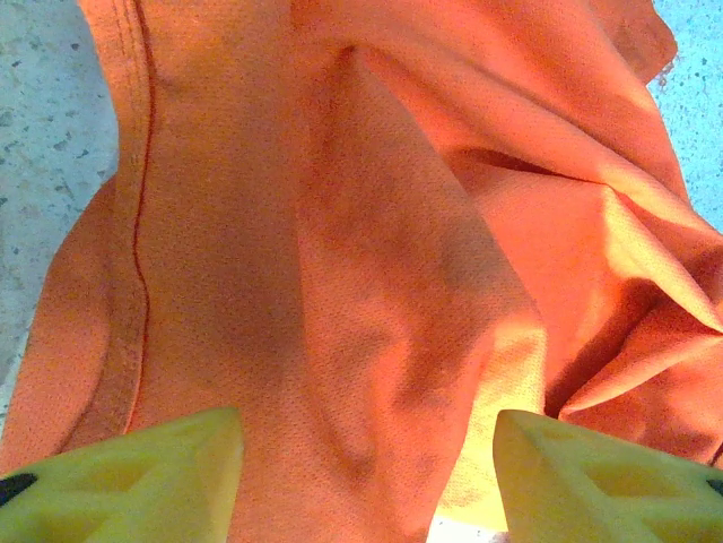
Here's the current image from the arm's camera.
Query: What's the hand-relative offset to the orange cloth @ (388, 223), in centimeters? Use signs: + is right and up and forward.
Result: [+1, +2, +7]
